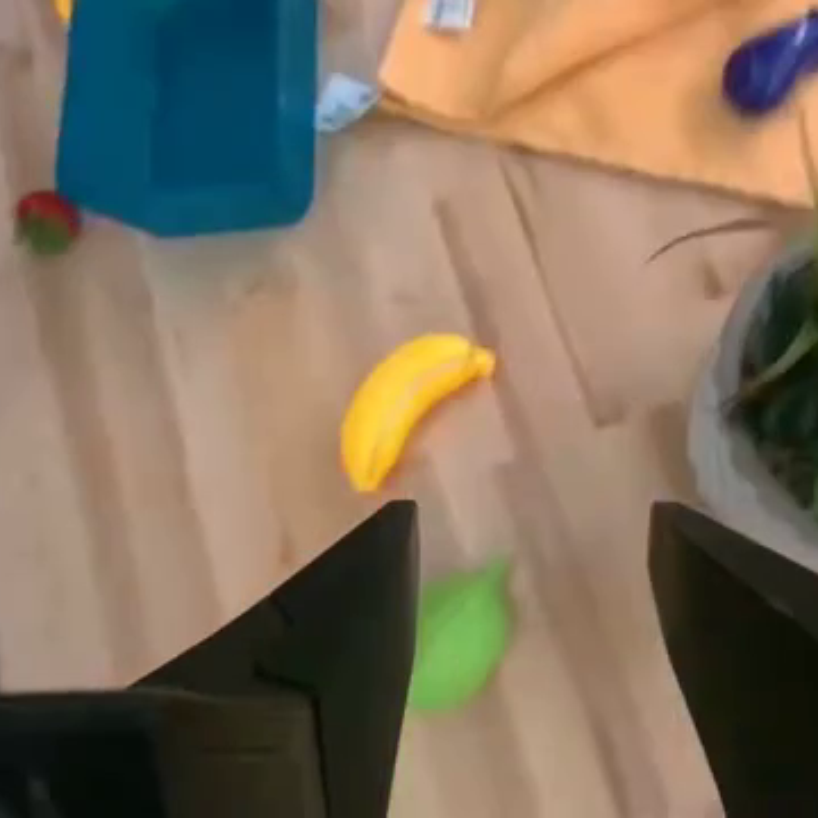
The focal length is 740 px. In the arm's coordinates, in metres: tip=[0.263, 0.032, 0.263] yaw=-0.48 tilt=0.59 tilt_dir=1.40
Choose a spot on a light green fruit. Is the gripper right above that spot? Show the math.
Light green fruit: pixel (464, 628)
Where the gripper would land: (613, 550)
Error right in the picture ≈ -0.067 m
Error up in the picture ≈ -0.036 m
Picture right, in the arm's axes = (cos(yaw), sin(yaw)) = (cos(-0.48), sin(-0.48)) = (0.887, -0.462)
Picture up, in the arm's axes = (-sin(yaw), cos(yaw)) = (0.462, 0.887)
Move = error right × picture right + error up × picture up = -0.067 × (0.887, -0.462) + (-0.036) × (0.462, 0.887) = (-0.076, -0.001) m
Goal = tip + move = (0.263, 0.032) + (-0.076, -0.001) = (0.187, 0.031) m
Distance to move = √((-0.076)² + (-0.001)²) = 0.076 m
Lined up (within 0.02 m)? 0.076 ≥ 0.02, so no
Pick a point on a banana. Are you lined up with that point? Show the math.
Banana: pixel (432, 364)
Where the gripper would land: (613, 550)
Error right in the picture ≈ -0.086 m
Error up in the picture ≈ 0.092 m
Picture right, in the arm's axes = (cos(yaw), sin(yaw)) = (cos(-0.48), sin(-0.48)) = (0.887, -0.462)
Picture up, in the arm's axes = (-sin(yaw), cos(yaw)) = (0.462, 0.887)
Move = error right × picture right + error up × picture up = -0.086 × (0.887, -0.462) + 0.092 × (0.462, 0.887) = (-0.034, 0.121) m
Goal = tip + move = (0.263, 0.032) + (-0.034, 0.121) = (0.229, 0.153) m
Distance to move = √((-0.034)² + 0.121²) = 0.126 m
Lined up (within 0.02 m)? 0.126 ≥ 0.02, so no
